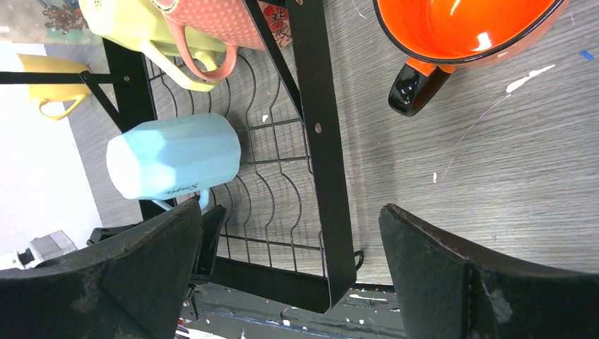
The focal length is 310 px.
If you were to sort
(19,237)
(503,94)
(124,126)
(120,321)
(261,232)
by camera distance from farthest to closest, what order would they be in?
1. (19,237)
2. (124,126)
3. (261,232)
4. (503,94)
5. (120,321)

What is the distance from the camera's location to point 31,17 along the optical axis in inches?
16.65

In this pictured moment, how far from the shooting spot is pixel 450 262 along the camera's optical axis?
0.08 meters

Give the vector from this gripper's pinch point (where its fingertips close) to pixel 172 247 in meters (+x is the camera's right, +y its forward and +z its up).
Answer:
(-0.044, -0.035, -0.010)

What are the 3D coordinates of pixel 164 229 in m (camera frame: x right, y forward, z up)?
(-0.047, 0.108, -0.020)

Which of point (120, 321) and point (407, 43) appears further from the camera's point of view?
point (407, 43)

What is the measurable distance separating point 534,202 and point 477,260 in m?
0.17

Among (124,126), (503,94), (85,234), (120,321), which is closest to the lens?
(120,321)

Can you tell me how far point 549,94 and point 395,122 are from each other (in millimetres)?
99

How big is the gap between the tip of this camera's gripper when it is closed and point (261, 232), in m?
0.21

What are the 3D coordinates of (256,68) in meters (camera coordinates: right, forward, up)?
(-0.042, 0.328, 0.112)

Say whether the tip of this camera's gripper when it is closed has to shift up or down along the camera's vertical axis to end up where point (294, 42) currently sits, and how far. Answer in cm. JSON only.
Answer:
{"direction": "up", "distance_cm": 11.0}

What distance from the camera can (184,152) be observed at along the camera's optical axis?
0.934ft

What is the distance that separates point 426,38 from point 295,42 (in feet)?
0.29

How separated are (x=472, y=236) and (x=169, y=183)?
0.26 meters

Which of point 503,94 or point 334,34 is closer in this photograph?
point 503,94

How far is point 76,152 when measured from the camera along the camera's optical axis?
715 mm

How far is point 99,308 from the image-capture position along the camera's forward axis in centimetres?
7.3

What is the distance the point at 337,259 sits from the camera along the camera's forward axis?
25.5 centimetres

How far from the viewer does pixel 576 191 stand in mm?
193

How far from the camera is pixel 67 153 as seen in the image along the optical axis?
74.6 centimetres

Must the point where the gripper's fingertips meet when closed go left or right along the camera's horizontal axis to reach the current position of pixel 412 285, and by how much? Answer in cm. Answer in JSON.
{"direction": "right", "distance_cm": 4.5}

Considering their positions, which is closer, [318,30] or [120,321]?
[120,321]

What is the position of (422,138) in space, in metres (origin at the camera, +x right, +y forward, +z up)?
(0.101, 0.242, 0.027)

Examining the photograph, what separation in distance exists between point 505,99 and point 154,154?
275 millimetres

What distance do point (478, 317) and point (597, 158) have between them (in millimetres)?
185

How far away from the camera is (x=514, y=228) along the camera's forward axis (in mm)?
218
